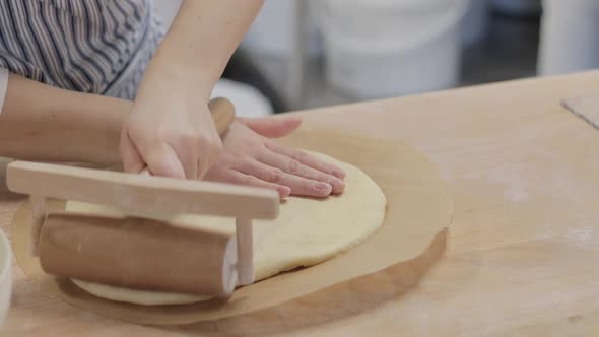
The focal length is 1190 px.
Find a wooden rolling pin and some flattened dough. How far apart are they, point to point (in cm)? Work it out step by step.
Wooden rolling pin: pixel (142, 236), depth ≈ 100.4 cm
Flattened dough: pixel (276, 237), depth ≈ 110.4 cm
Gap across the image ≈ 11.1 cm
Depth gap = 110.4 - 100.4 = 10.0 cm
Straight-line distance = sqrt(gap across the image^2 + depth gap^2) = sqrt(11.1^2 + 10.0^2) = 14.9 cm
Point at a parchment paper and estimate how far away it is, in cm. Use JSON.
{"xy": [372, 255], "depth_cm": 107.8}
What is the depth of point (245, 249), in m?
0.996
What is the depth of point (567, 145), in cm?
129.4
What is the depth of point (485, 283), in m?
1.059
